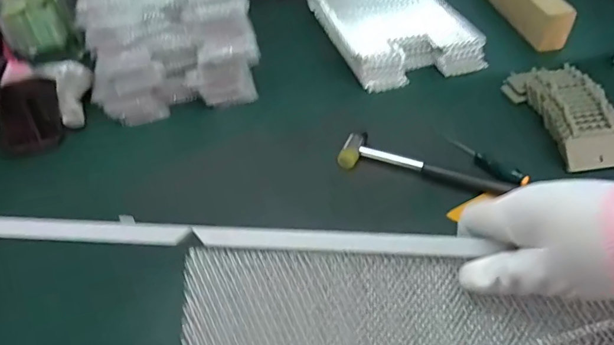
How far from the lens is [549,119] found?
2.051 feet

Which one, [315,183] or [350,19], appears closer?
[315,183]

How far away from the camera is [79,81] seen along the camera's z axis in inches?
28.18

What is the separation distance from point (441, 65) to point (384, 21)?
0.397 ft

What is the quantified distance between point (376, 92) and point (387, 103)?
0.119 ft

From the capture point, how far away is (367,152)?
59.7 cm

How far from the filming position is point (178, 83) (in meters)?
0.697

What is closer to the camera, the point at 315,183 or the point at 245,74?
the point at 315,183

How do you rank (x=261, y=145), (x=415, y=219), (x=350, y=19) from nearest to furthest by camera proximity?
(x=415, y=219)
(x=261, y=145)
(x=350, y=19)

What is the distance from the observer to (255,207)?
58.7cm

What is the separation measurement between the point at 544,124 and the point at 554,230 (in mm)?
446

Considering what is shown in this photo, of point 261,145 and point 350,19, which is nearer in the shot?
point 261,145

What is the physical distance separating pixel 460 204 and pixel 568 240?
1.054ft

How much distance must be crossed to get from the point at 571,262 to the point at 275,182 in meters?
0.407

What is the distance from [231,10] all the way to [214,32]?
0.037m

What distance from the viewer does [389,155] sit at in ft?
1.937

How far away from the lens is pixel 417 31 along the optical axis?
75.6 cm

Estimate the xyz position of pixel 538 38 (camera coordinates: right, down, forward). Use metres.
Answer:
(0.398, -0.230, 0.792)

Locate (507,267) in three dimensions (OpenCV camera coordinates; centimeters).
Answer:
(11.8, 5.6, 27.1)

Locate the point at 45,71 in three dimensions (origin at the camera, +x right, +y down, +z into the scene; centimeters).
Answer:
(-41.5, -16.1, 73.3)

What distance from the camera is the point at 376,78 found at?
710 mm

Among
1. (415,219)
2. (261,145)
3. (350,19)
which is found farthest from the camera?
(350,19)

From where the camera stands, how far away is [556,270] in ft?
0.811
